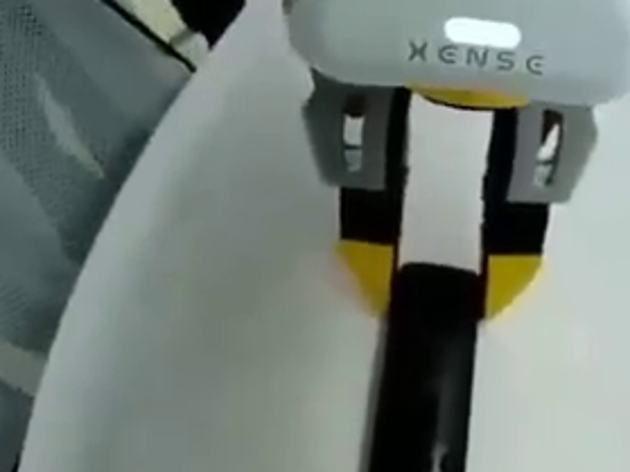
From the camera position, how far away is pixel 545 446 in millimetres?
168

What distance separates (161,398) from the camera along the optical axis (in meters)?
0.201

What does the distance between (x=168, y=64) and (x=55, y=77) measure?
8.3 centimetres

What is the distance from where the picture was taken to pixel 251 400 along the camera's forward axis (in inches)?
7.71

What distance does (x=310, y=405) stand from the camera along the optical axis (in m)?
0.192

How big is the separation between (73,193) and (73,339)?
0.305 ft

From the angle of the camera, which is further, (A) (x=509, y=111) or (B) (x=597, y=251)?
(B) (x=597, y=251)

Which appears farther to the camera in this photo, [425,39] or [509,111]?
[509,111]

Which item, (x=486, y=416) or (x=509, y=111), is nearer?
(x=509, y=111)

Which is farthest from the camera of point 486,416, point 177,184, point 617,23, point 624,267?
point 177,184

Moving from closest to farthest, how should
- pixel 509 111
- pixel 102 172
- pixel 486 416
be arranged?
1. pixel 509 111
2. pixel 486 416
3. pixel 102 172

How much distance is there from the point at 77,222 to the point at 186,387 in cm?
13.7

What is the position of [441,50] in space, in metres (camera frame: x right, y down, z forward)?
(0.016, -0.026, 0.061)

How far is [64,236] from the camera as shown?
266mm

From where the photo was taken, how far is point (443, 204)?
23.1cm

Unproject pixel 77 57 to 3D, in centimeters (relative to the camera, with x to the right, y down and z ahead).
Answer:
(-14.7, -10.4, 24.6)

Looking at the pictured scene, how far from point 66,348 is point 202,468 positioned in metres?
0.096

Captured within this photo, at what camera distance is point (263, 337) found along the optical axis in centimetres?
20.9

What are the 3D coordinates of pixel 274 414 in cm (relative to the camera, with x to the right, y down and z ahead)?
(-2.0, 7.4, 19.2)

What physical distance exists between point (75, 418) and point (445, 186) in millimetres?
220

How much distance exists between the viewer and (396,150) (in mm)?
152

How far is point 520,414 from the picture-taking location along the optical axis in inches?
6.94

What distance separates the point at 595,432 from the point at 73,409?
0.243 m
